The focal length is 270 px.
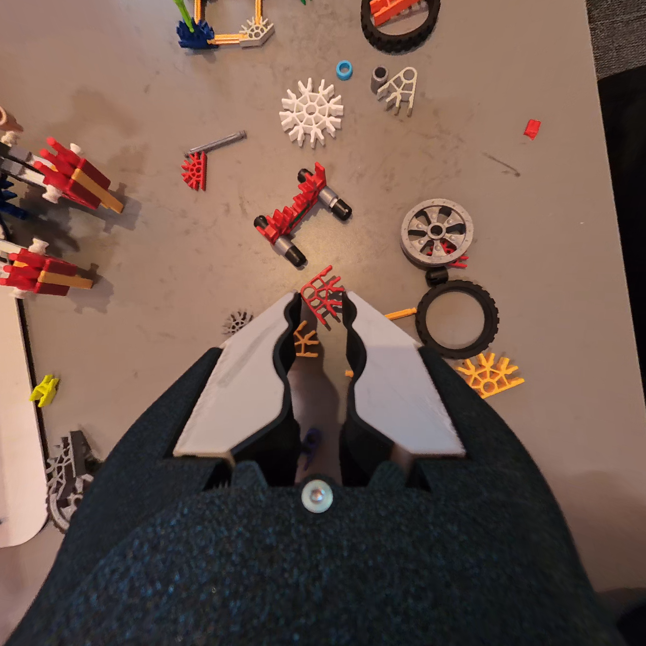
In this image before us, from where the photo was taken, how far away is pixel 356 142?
164mm

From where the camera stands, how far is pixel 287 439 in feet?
0.249

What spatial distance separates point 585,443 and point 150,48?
35.5cm

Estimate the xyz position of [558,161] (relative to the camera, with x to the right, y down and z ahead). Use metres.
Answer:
(0.134, -0.092, 0.154)

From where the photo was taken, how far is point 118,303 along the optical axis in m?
0.176

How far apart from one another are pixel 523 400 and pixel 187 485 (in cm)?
17.3

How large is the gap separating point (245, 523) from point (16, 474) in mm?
234

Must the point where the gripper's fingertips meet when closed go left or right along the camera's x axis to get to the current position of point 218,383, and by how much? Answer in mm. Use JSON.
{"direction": "left", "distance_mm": 31}

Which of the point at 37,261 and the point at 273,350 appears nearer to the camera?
the point at 273,350

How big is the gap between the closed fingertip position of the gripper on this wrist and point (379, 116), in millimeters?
114

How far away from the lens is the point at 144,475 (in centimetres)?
5.8

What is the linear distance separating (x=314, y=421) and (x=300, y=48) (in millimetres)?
229

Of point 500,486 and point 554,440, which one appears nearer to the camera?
point 500,486

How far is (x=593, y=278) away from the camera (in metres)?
0.152

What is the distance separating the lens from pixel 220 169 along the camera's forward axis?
17.1 centimetres

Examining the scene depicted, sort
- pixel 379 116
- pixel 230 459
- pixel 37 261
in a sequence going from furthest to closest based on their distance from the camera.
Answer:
pixel 379 116
pixel 37 261
pixel 230 459

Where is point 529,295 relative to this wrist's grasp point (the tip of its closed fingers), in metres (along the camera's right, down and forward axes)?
(0.118, 0.000, 0.003)

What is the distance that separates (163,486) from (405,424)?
0.056 metres

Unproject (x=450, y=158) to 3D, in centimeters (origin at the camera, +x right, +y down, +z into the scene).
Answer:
(7.5, -9.6, 15.9)

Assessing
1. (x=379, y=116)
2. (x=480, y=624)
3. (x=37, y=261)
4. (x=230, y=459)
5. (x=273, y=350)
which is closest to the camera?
(x=480, y=624)

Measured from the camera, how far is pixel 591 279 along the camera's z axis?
0.499 feet

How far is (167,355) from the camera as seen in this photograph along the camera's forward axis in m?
0.173

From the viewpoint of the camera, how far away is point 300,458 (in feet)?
0.534

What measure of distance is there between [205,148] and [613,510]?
0.315 metres

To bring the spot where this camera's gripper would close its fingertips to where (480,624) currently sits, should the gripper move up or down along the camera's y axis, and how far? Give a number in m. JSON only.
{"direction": "down", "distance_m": 0.057}

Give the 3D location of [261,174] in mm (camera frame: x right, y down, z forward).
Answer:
(-38, -92, 169)

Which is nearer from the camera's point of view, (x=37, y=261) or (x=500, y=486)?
(x=500, y=486)
